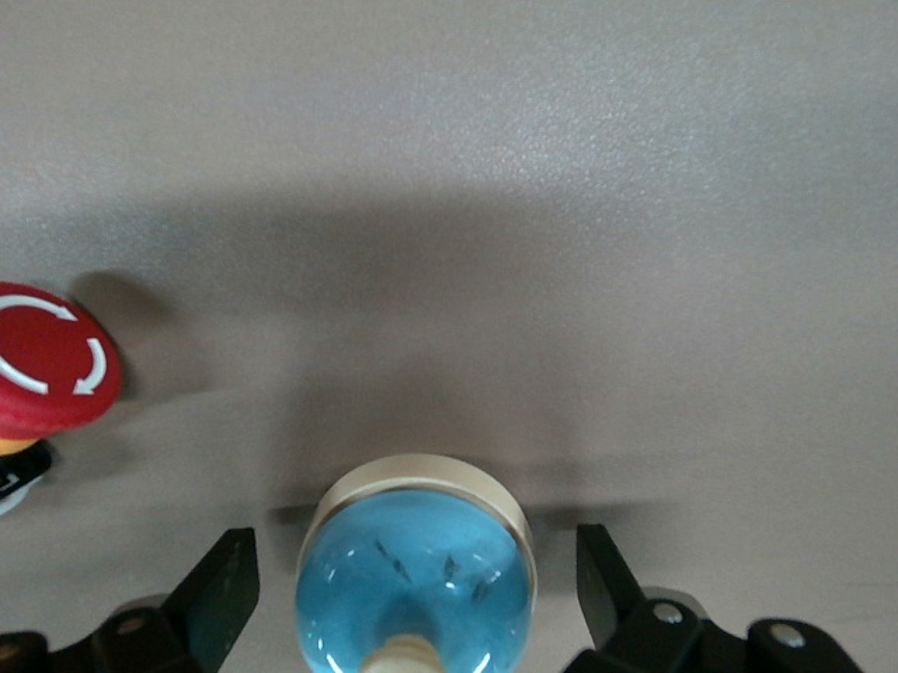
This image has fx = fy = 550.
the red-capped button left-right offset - left 7.8 cm
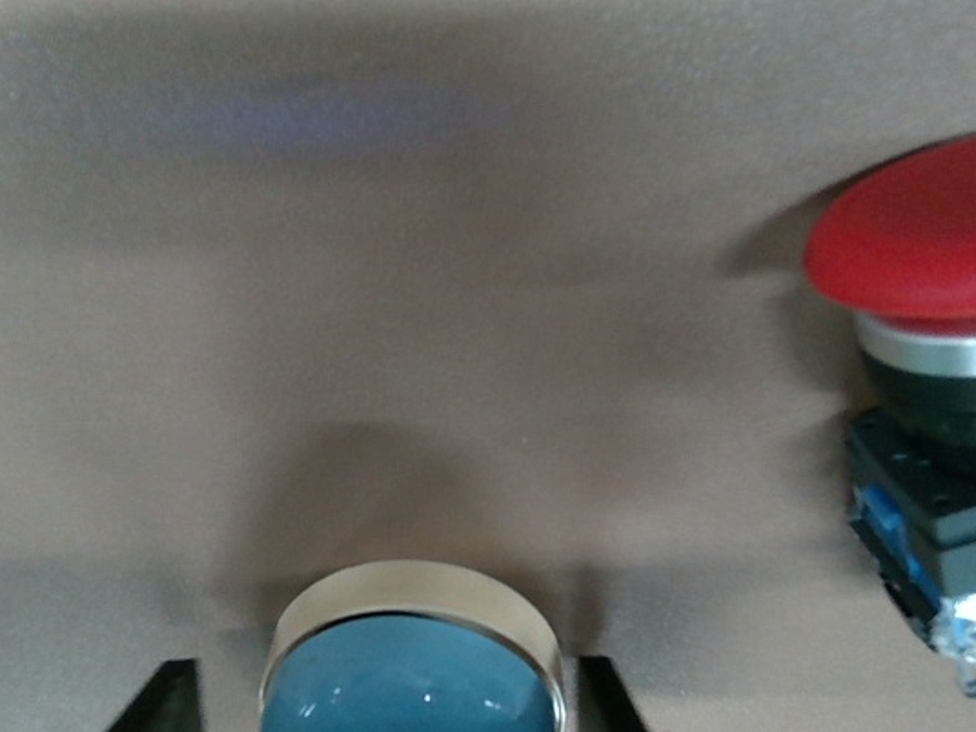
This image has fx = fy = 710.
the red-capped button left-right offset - right 6.6 cm
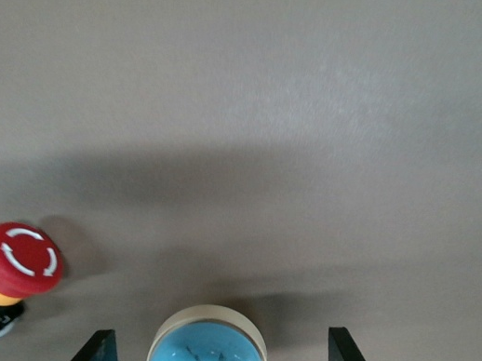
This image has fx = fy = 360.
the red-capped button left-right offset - left 9.3 cm
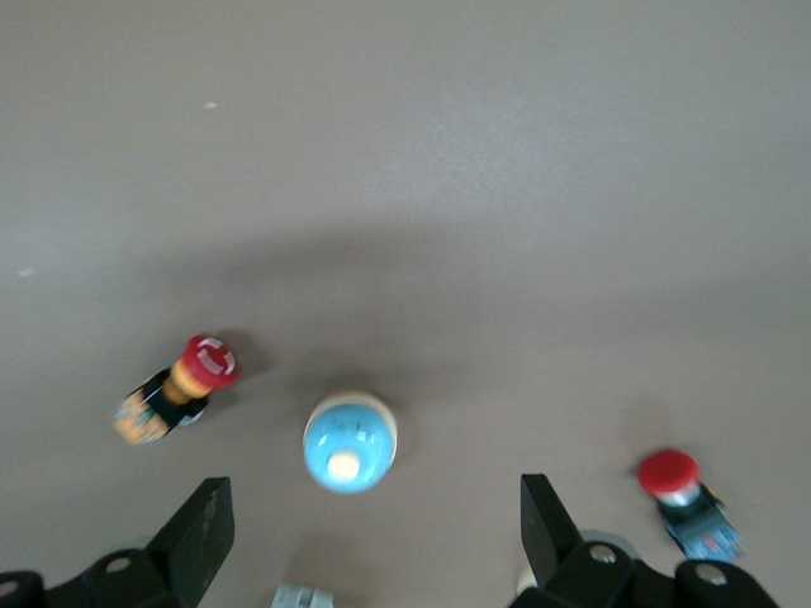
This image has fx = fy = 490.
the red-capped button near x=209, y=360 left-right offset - left 11.4 cm
